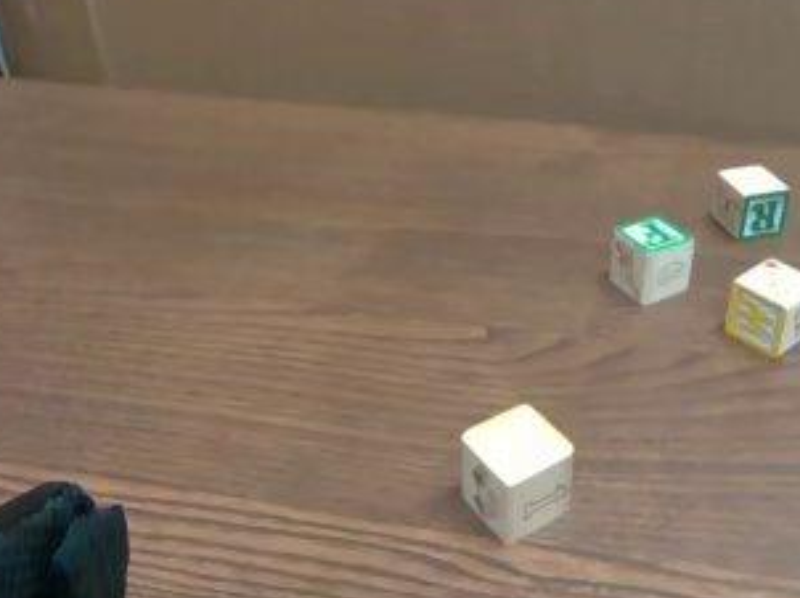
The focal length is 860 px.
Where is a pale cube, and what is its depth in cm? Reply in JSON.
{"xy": [520, 453], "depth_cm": 29.6}
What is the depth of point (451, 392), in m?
0.37
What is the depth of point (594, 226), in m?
0.50
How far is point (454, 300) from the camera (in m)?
0.43
